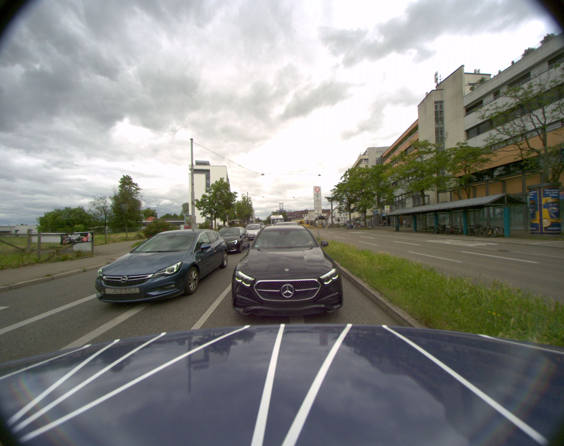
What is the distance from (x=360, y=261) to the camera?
598cm

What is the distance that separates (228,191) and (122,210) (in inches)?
1307

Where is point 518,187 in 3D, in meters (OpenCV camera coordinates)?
(27.56, -4.43, 23.16)

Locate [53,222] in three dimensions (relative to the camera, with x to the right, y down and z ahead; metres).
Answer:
(-41.42, -0.53, 35.75)

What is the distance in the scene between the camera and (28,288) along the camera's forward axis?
5.67 meters

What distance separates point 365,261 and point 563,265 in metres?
8.85

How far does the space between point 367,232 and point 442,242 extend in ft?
51.9

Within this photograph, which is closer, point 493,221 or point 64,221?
point 493,221

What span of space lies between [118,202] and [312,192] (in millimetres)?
50676

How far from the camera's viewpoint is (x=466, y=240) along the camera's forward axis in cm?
1703

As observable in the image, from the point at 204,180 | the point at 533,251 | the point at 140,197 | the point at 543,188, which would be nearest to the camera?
the point at 533,251

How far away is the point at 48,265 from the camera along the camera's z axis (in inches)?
327

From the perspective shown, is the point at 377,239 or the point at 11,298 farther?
the point at 377,239

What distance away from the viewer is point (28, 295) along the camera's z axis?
17.3 ft

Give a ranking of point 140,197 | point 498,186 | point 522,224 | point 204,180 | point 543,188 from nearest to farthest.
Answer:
point 543,188 < point 522,224 < point 498,186 < point 140,197 < point 204,180

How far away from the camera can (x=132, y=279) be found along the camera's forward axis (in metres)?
3.65

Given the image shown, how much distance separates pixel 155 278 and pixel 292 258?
263 centimetres

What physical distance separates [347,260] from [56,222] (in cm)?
5240

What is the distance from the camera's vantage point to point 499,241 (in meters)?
15.2

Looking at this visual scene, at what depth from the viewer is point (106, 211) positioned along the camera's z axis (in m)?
45.3

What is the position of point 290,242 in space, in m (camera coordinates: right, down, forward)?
(0.23, 0.57, 6.36)

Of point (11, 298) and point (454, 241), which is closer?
point (11, 298)

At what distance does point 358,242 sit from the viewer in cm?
1717
